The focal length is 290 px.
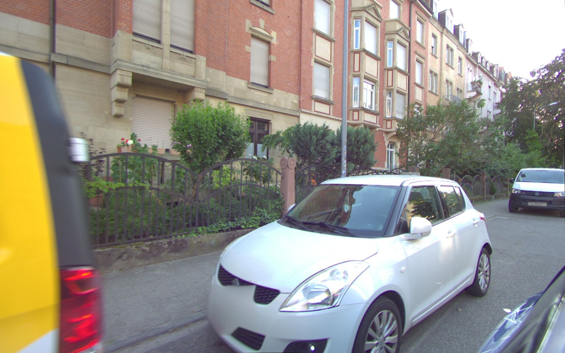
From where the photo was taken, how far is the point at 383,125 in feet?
69.0

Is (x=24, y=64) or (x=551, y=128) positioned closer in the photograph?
(x=24, y=64)

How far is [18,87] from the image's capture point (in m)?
8.10

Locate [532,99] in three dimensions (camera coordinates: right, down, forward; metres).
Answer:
(27.45, -7.63, 31.61)

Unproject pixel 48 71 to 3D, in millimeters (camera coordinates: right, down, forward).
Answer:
(-841, -355, 1066)

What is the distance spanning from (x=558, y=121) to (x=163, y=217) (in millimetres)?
40802

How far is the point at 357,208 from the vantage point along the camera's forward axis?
4151mm

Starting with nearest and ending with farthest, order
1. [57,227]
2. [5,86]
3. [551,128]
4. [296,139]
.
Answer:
[57,227], [296,139], [5,86], [551,128]

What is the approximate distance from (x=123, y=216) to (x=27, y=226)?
3.61 feet

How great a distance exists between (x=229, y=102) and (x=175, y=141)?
1286 mm

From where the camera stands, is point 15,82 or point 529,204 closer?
point 15,82

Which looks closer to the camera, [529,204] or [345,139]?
[345,139]

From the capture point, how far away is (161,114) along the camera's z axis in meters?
10.4

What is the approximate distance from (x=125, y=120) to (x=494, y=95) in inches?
1916

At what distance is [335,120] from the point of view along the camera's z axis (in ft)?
56.2

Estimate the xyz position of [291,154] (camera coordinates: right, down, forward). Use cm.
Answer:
(35, -47, 772)

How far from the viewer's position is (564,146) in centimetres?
3132

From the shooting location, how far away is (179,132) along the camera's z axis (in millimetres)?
5145

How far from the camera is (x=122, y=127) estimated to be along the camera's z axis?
370 inches

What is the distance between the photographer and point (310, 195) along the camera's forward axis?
3577mm

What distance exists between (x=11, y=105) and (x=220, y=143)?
6.90m

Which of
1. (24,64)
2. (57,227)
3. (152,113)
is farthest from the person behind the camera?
(152,113)

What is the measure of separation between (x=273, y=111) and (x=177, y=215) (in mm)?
9834
